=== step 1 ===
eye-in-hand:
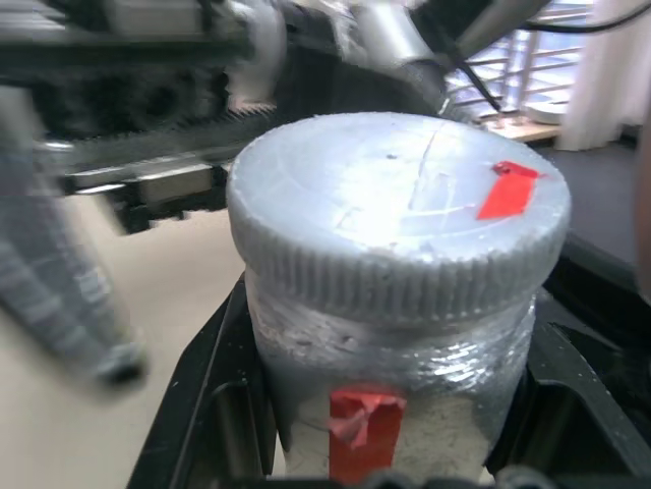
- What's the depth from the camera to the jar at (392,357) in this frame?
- 5.3cm
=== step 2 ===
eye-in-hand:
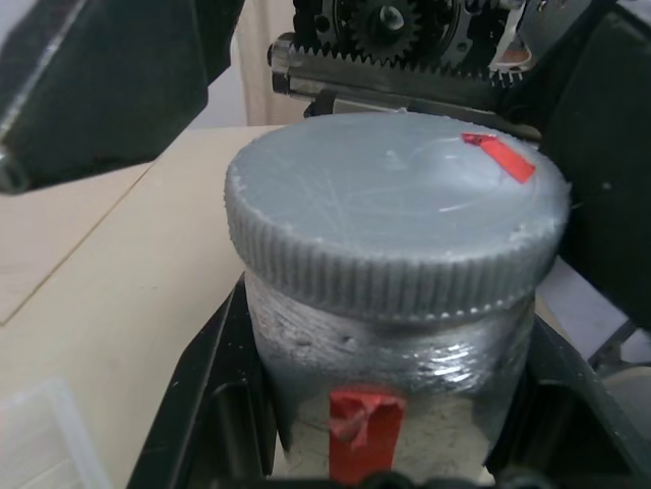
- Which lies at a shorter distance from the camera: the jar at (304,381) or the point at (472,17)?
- The jar at (304,381)
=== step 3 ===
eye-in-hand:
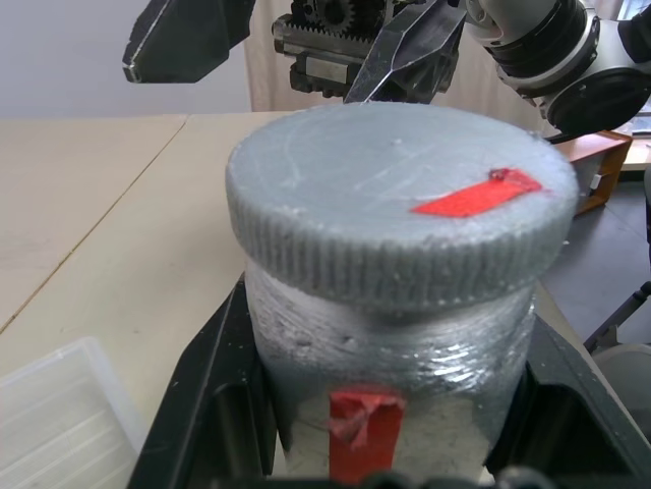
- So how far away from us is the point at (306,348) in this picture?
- 5.6cm
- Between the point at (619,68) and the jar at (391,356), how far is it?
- 31.1cm
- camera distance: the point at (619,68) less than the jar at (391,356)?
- No
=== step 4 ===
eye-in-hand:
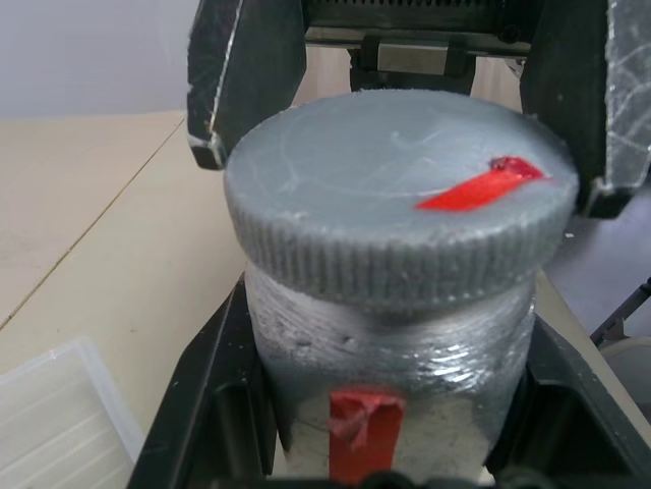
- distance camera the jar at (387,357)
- 5.3cm
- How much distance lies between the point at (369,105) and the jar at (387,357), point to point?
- 3.8cm
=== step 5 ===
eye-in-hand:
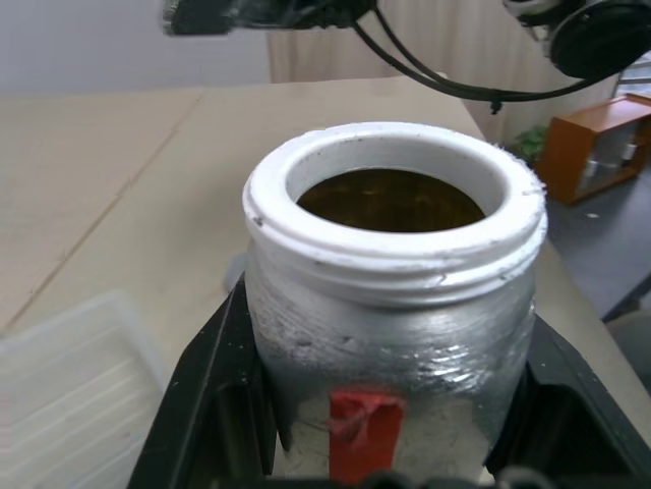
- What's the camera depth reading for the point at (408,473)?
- 6.3cm
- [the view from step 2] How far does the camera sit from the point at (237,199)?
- 5.5cm
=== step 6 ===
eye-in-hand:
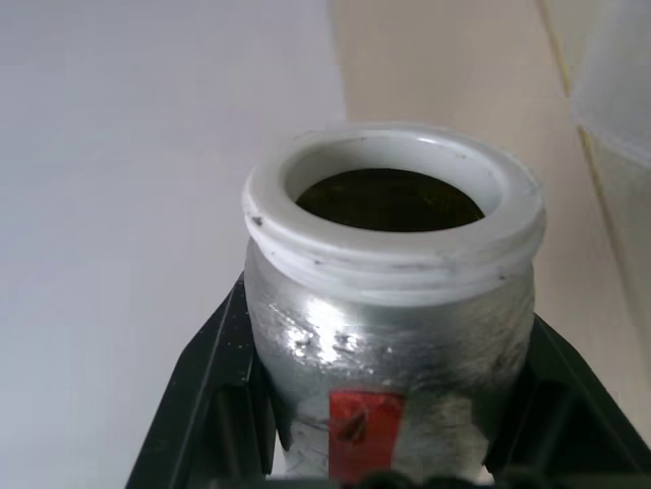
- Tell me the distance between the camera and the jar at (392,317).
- 5.2cm
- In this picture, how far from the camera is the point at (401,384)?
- 5.5cm
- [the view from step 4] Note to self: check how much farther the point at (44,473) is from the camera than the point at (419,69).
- 10.6cm
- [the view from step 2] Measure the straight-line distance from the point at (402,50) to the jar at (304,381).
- 8.1cm
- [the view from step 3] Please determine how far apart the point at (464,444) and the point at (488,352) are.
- 1.7cm
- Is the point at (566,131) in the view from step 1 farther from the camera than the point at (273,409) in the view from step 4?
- Yes
